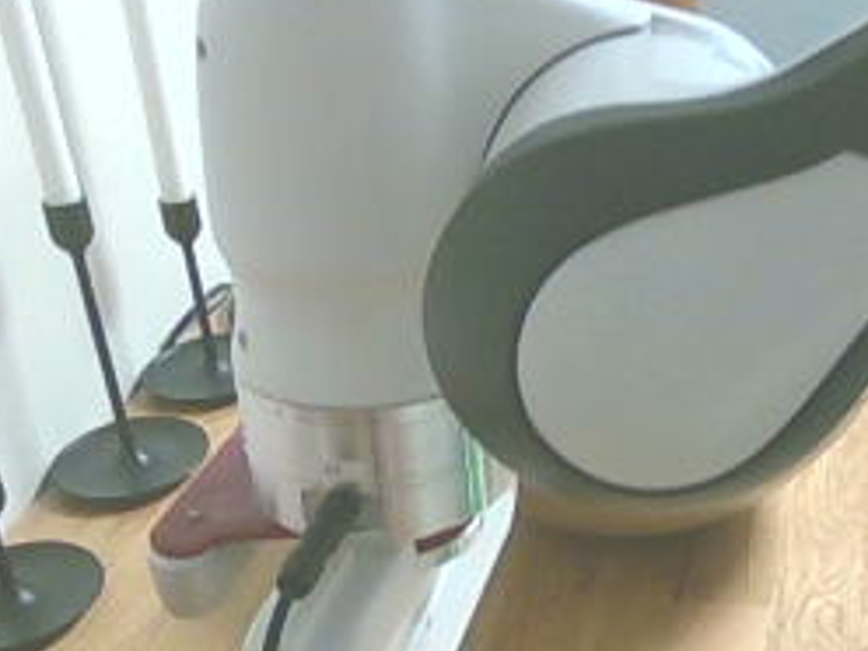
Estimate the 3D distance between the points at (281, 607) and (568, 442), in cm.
11.4
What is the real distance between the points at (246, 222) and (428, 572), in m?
0.140
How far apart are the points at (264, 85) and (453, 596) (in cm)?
19.9
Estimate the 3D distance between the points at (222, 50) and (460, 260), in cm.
10.7
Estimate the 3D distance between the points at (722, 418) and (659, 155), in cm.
5.8
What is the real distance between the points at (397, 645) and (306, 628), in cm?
5.2
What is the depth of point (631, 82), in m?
0.338
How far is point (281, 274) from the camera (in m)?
0.386
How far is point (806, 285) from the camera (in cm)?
29.3
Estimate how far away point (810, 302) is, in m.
0.294
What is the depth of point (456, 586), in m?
0.489
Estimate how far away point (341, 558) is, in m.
0.412
